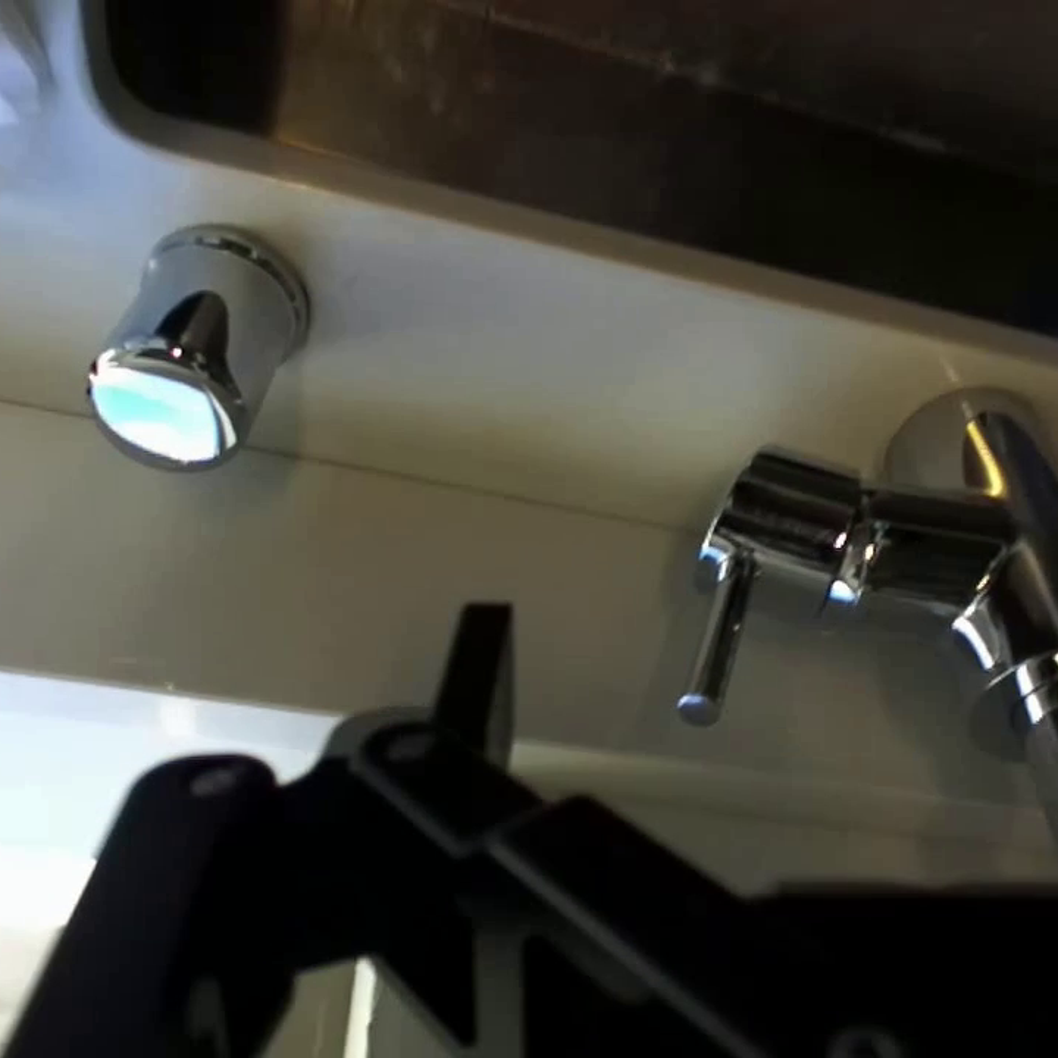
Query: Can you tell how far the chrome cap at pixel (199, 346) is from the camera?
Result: 0.277 m
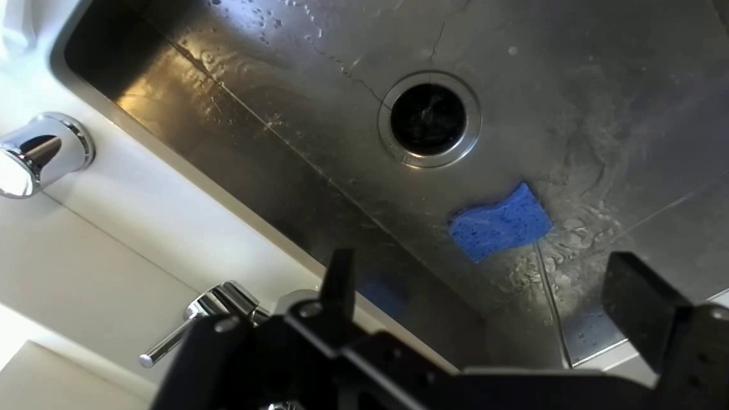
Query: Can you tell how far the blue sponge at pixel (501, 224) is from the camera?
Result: 0.581 m
